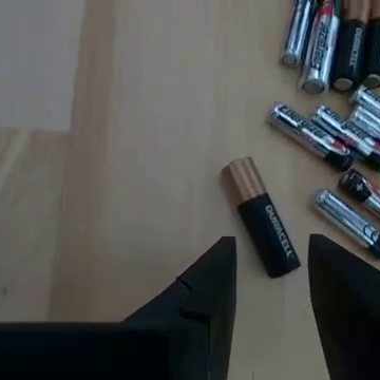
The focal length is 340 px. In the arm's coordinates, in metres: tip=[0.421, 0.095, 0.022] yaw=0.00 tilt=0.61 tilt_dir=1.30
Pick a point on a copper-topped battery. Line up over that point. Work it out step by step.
Copper-topped battery: at (261, 217)
Going straight down, the gripper lands at: (243, 254)
Gap right in the picture ≈ 0.005 m
Gap up in the picture ≈ 0.014 m
Picture right, in the arm's axes = (cos(yaw), sin(yaw)) = (cos(0.00), sin(0.00)) = (1.000, 0.000)
Picture up, in the arm's axes = (-sin(yaw), cos(yaw)) = (0.000, 1.000)
Move = gap right · picture right + gap up · picture up = 0.005 · (1.000, 0.000) + 0.014 · (0.000, 1.000) = (0.005, 0.014) m
Target = tip + move = (0.421, 0.095) + (0.005, 0.014) = (0.426, 0.109) m
Distance to move = √(0.005² + 0.014²) = 0.015 m
Already lined up (within 0.02 m)? 0.015 < 0.02, so yes
